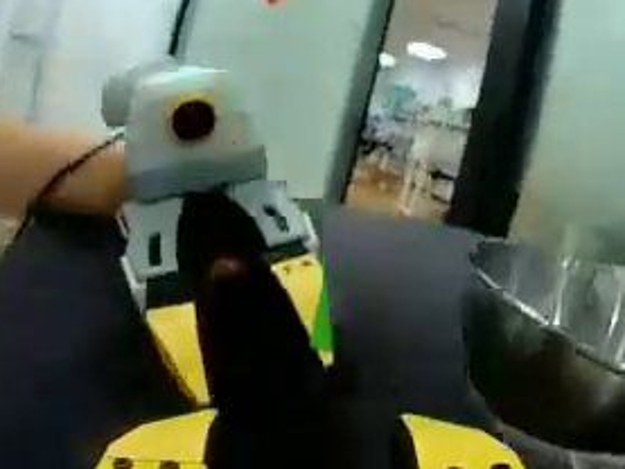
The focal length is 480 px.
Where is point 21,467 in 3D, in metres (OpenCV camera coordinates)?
(-0.099, 0.083, 0.128)

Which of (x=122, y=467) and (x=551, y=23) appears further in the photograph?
(x=551, y=23)

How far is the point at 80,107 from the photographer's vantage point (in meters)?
1.776

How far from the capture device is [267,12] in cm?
169.4

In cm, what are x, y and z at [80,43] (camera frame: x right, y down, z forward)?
(-97.7, -78.2, 170.6)

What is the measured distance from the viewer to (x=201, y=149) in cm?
24.9

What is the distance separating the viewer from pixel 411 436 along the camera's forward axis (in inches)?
3.87

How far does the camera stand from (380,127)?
1.915 metres

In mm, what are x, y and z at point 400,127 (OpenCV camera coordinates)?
(369, -443, 1928)

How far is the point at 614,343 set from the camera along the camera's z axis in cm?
21.8

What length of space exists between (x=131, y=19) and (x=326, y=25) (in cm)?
79.3

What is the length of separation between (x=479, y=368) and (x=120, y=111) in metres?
0.226

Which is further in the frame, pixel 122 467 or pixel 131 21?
pixel 131 21

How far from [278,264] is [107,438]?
0.116 meters

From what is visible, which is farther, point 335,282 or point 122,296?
point 335,282

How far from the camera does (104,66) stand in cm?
173.7

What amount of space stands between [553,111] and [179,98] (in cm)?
79.4

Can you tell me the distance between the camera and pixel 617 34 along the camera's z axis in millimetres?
633

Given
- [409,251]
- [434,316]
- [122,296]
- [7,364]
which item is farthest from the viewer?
[409,251]

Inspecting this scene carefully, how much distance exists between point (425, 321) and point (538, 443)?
0.218m

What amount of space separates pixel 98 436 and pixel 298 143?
5.714ft

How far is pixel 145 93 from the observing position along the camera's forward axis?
230mm

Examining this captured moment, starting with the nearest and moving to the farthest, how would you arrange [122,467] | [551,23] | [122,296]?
[122,467] < [122,296] < [551,23]
